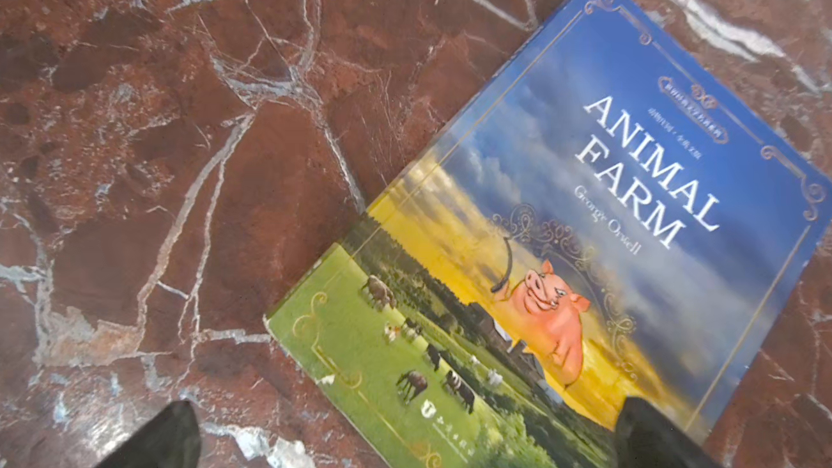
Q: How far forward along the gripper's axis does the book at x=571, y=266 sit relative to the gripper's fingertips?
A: 81 mm.
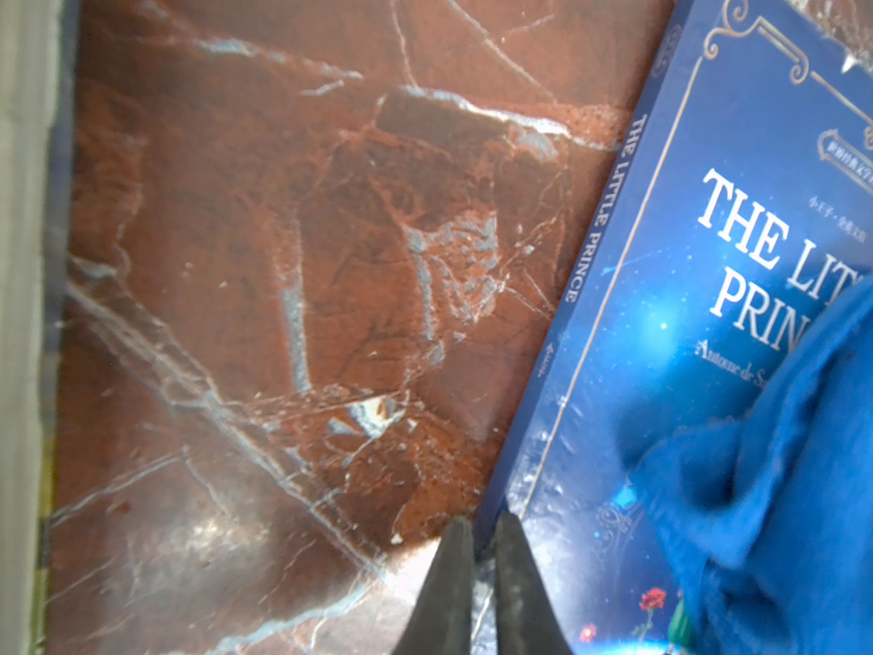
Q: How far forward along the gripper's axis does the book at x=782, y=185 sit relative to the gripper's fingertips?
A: 56 mm.
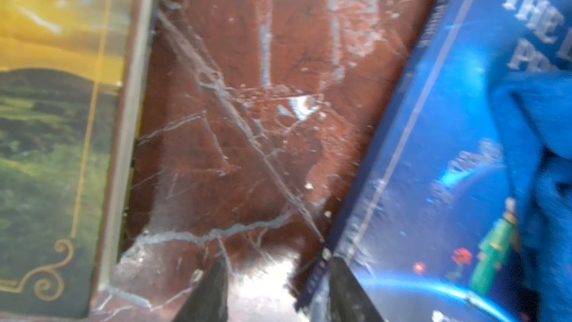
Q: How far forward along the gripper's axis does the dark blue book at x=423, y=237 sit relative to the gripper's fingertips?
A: 17 mm.
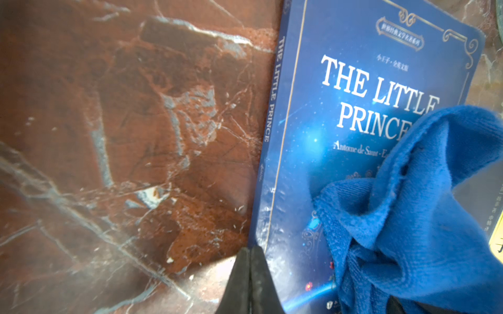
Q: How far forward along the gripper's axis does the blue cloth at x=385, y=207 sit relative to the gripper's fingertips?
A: 13 mm.
